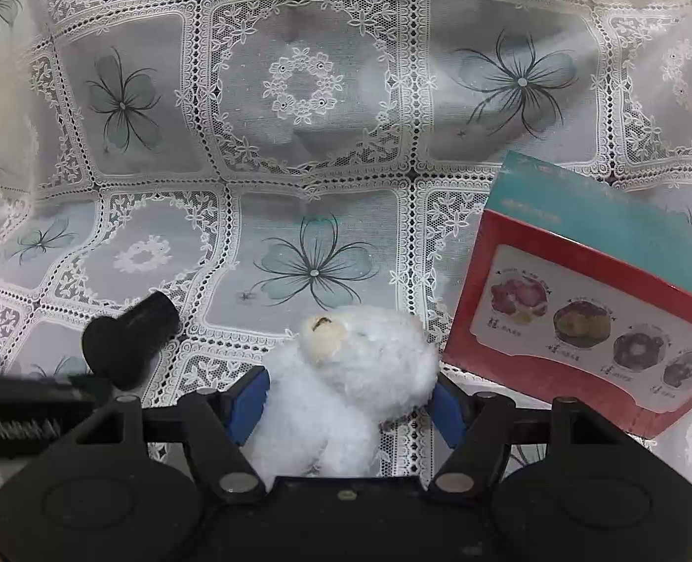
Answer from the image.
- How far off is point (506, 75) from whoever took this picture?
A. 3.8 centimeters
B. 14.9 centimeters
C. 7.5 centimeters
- B
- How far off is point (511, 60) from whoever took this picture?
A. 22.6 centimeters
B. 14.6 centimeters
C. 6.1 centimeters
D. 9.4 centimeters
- B
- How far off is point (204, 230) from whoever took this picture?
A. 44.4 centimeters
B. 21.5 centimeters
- B
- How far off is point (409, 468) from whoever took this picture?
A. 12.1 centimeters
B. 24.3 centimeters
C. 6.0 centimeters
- A
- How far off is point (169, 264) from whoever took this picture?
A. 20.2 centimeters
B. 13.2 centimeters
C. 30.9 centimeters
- A
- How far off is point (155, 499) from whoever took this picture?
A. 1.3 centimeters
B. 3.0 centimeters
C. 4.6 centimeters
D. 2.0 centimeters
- C
